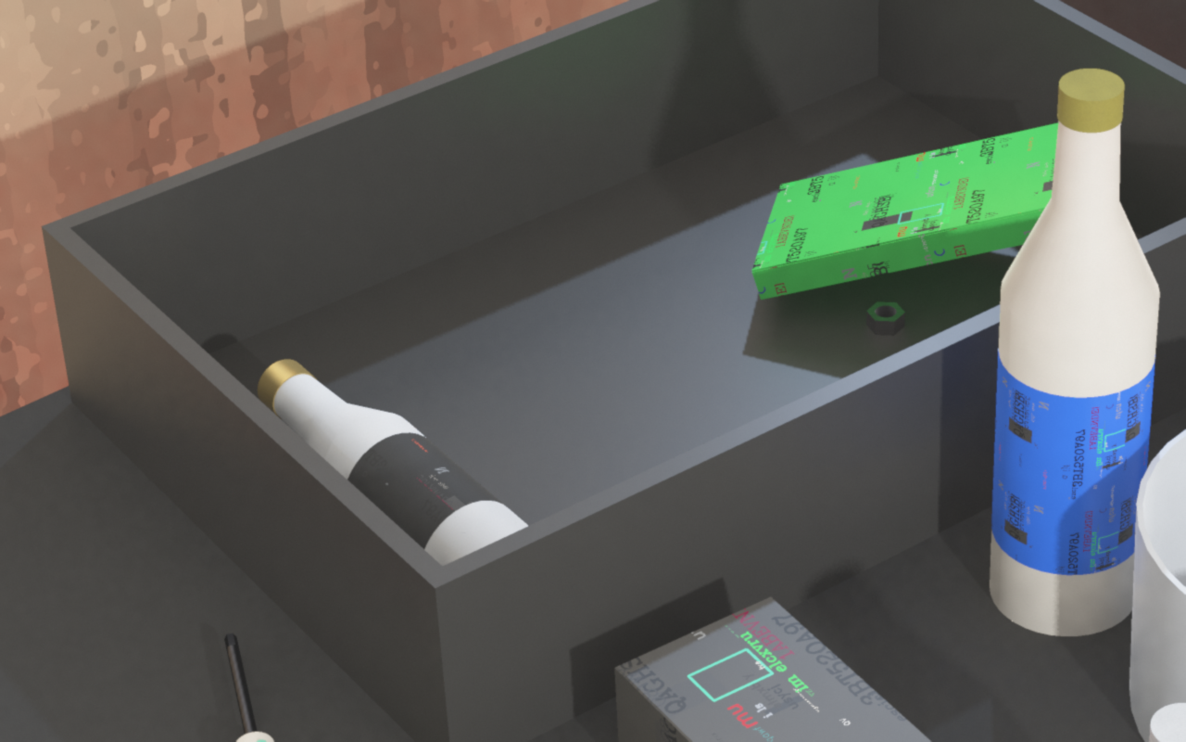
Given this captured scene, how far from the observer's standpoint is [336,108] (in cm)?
209.5

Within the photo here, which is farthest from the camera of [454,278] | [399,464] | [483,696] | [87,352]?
[454,278]

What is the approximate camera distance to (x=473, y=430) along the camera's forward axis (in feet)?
5.749

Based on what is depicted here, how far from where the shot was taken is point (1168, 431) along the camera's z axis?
1.728 metres

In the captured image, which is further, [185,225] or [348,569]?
[185,225]

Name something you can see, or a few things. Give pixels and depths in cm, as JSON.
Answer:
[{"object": "book", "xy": [906, 212], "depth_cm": 181.3}]

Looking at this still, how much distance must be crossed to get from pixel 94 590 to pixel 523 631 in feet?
0.905

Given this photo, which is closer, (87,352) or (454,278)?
(87,352)

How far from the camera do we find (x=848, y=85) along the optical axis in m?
2.040

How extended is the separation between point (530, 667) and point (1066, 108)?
0.372 m

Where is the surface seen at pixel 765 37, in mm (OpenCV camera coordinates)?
(109, -210, 1975)

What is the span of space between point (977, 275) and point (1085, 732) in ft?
1.313

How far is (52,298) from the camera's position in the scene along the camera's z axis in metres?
2.013

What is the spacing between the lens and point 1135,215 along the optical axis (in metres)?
1.882

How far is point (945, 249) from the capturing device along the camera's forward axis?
70.04 inches

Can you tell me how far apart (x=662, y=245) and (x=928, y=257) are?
0.189 meters

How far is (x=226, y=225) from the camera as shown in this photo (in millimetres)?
1789

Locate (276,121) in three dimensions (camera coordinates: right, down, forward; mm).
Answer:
(-209, -164, 2067)
